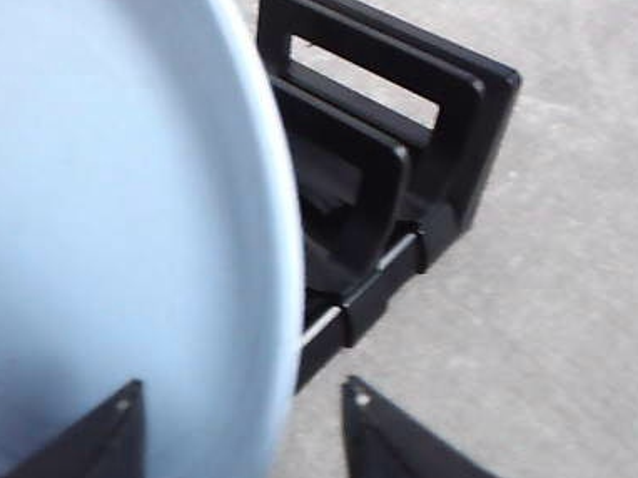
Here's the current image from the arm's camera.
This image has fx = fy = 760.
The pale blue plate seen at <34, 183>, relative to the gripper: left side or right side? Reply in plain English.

To reach the pale blue plate seen at <34, 183>, the hand has to go left.

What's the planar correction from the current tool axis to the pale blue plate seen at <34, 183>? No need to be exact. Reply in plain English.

To center the pale blue plate seen at <34, 183> on the tool axis, the gripper moves 5 cm left and 2 cm up.

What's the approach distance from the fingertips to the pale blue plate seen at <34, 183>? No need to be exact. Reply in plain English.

Measured along the approach axis, the fingertips are short of the pale blue plate seen at <34, 183> by 6 cm.

